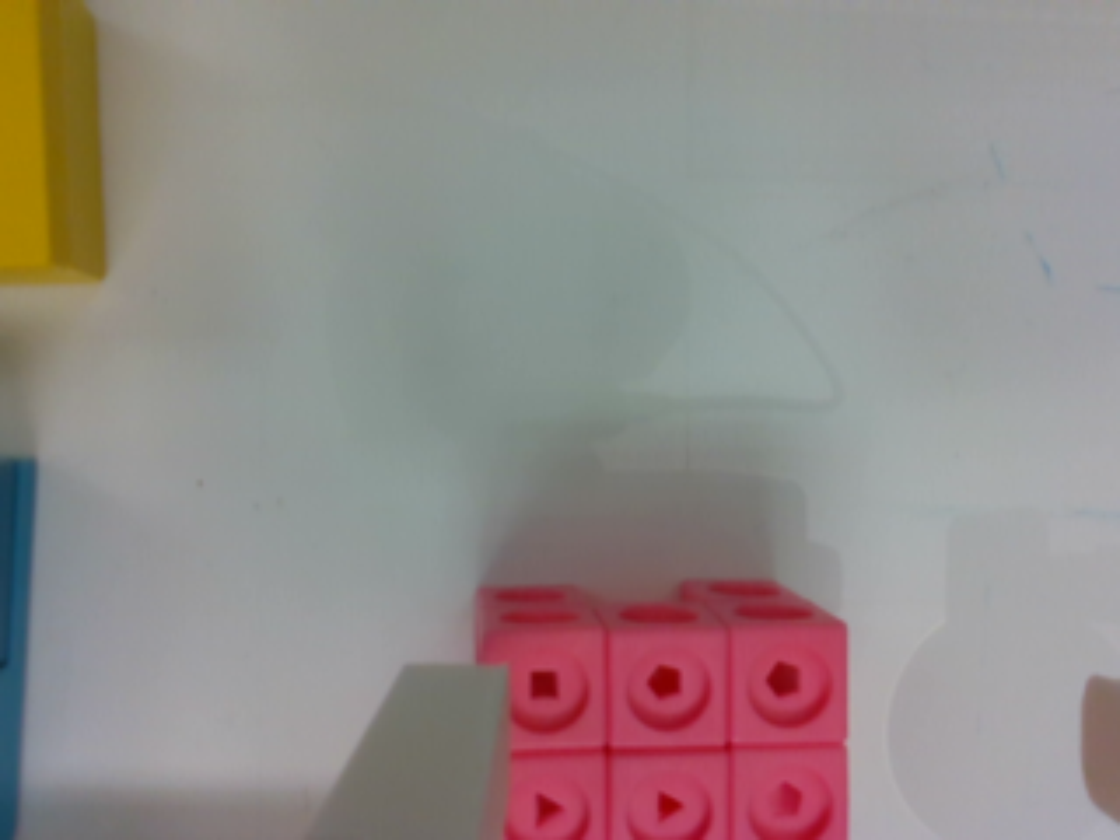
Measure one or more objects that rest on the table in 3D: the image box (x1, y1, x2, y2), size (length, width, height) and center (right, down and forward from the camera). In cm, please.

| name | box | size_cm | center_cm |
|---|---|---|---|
| pink linking cube block | [476, 598, 606, 752] | [2.0, 1.9, 3.9] | [-0.5, 4.2, 18.9] |
| pink linking cube block | [710, 602, 847, 746] | [2.0, 2.0, 3.9] | [3.5, 4.2, 19.3] |

